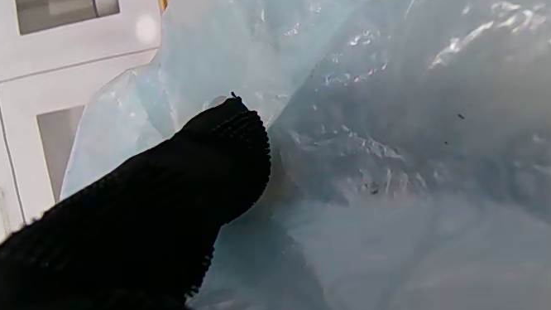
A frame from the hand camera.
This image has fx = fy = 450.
**please estimate depth for point column 43, row 70**
49.2 cm

**what depth is point column 20, row 162 at**
50.7 cm

**What's the distance between point column 7, row 212 and point column 43, row 70?**
16.4 cm

